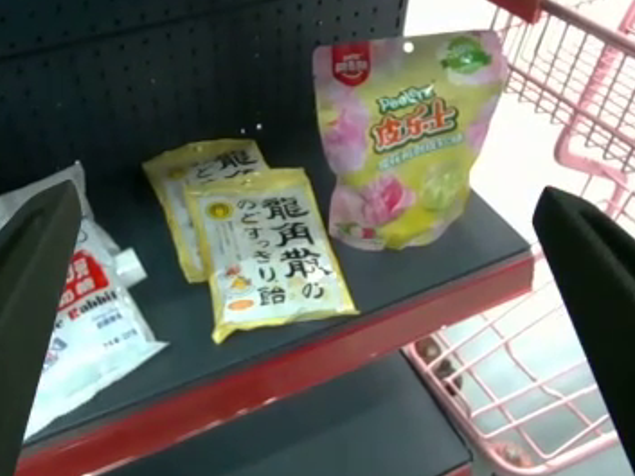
real distance the surface at column 78, row 49 to the surface at column 405, row 232 = 0.368 m
depth reading for the surface at column 328, row 200 = 0.645 m
the surface at column 63, row 106 camera range = 0.581 m
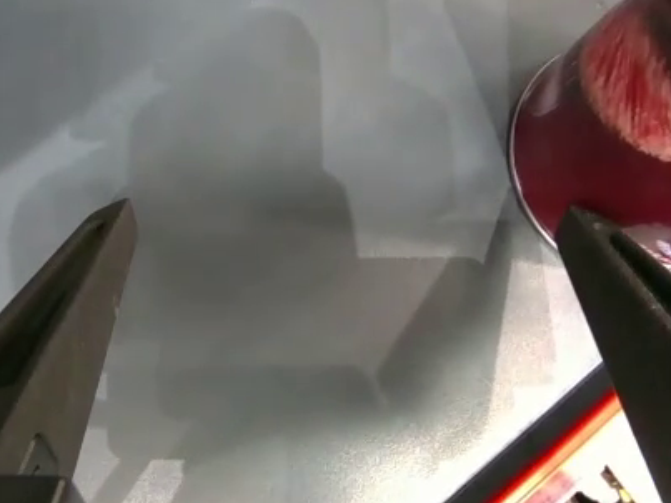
real distance the surface at column 353, row 263 to the surface at column 661, row 55 = 0.079 m
depth reading for the surface at column 528, row 263 = 0.147 m
the surface at column 661, row 55 camera range = 0.098 m
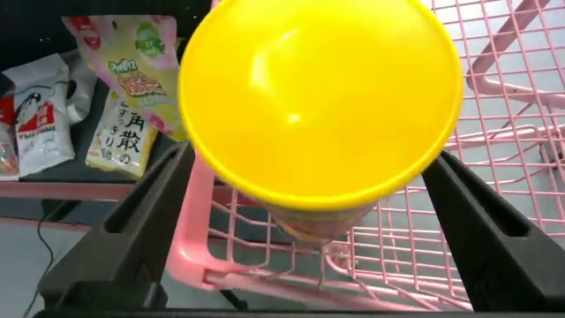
real distance the surface at column 375, row 148 to the yellow lid at column 319, row 97 = 0.019 m
depth reading for the surface at column 23, row 288 = 1.119 m
the surface at column 417, row 16 camera range = 0.070 m
